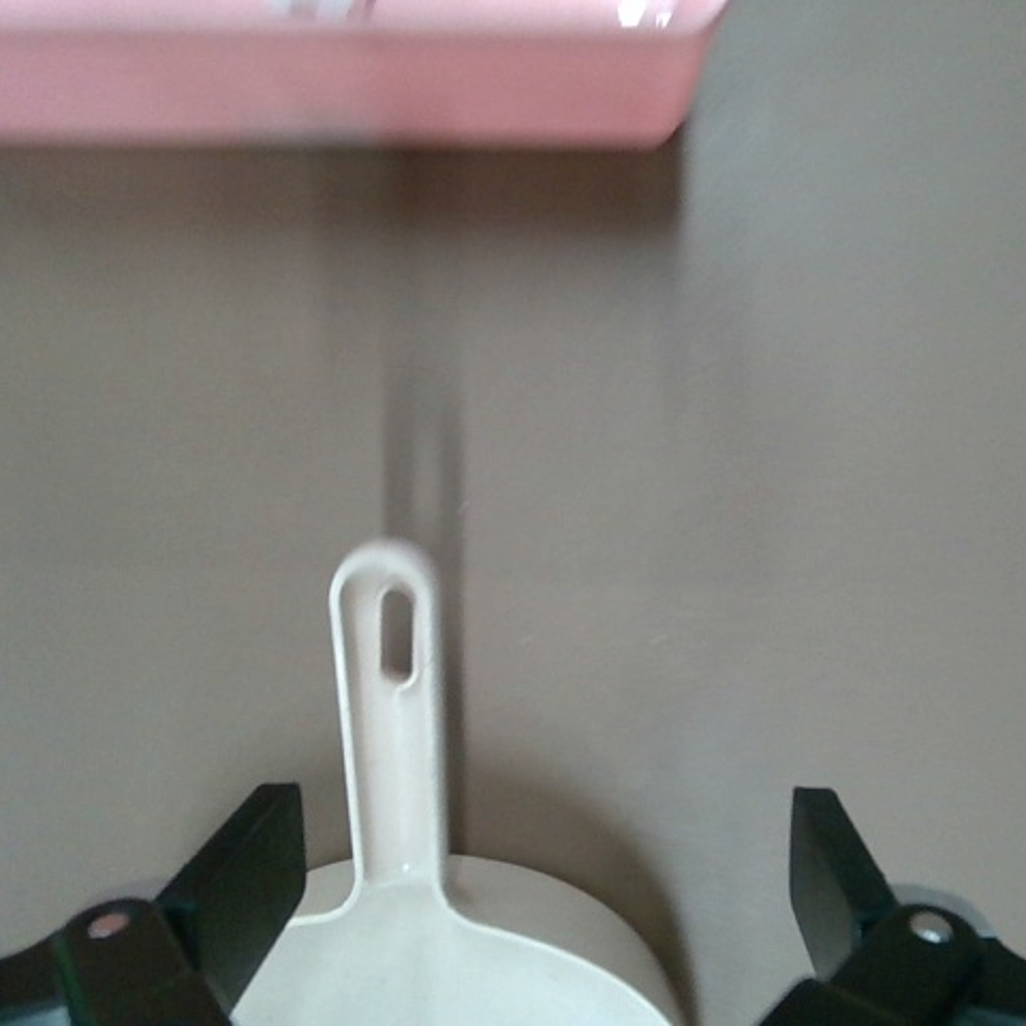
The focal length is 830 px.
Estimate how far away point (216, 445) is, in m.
0.329
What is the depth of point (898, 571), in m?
0.321
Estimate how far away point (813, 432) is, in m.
0.320
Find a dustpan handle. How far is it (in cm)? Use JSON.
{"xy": [390, 710], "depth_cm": 31.3}
